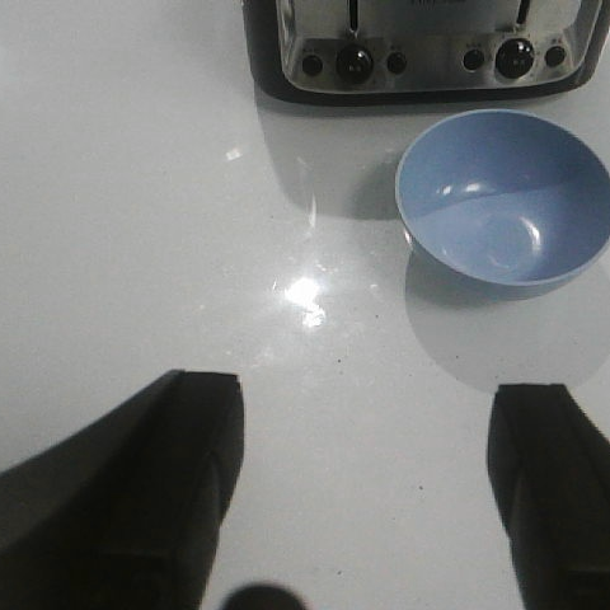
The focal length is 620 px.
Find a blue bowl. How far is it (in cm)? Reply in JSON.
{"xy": [506, 197], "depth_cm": 43.6}
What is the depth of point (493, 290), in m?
0.35
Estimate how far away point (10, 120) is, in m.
0.48
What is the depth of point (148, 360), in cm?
37.6
